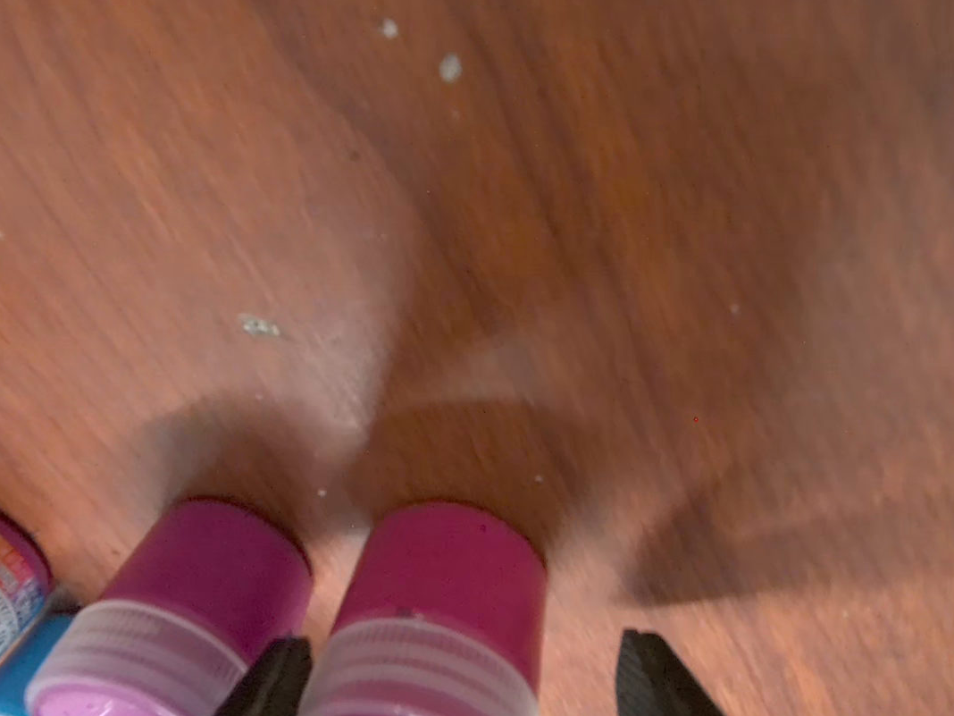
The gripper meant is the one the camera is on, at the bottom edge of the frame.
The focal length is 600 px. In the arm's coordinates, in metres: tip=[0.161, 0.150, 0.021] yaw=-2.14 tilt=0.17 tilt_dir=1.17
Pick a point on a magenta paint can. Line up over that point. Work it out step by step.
Magenta paint can: pixel (439, 593)
Spot straight below the gripper: (478, 677)
Offset right in the picture: about -0.005 m
Offset up in the picture: about 0.022 m
Picture right, in the arm's axes = (cos(yaw), sin(yaw)) = (cos(-2.14), sin(-2.14)) = (-0.539, -0.842)
Picture up, in the arm's axes = (-sin(yaw), cos(yaw)) = (0.842, -0.539)
Move = offset right * picture right + offset up * picture up = -0.005 * (-0.539, -0.842) + 0.022 * (0.842, -0.539) = (0.021, -0.008) m
Goal = tip + move = (0.161, 0.150) + (0.021, -0.008) = (0.182, 0.142) m
Length of the move = sqrt(0.021^2 + (-0.008)^2) = 0.022 m
Lined up to begin with (within 0.02 m)? 0.022 >= 0.02, so no
